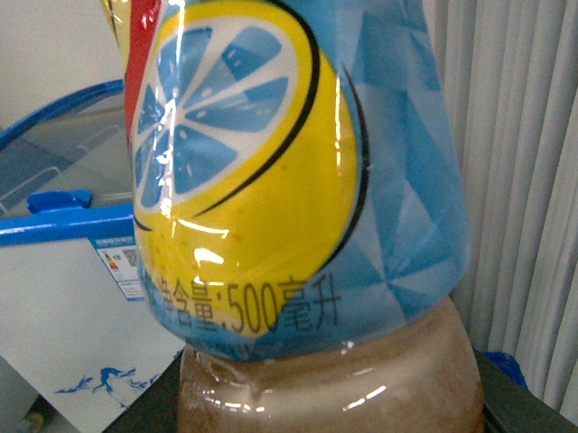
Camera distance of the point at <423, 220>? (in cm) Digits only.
7.5
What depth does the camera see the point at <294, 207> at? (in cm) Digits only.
6.7
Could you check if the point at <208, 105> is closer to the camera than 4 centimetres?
Nope.
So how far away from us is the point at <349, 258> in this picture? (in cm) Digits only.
6.9
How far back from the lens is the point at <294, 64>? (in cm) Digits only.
6.4
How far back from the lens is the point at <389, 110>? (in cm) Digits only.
7.1
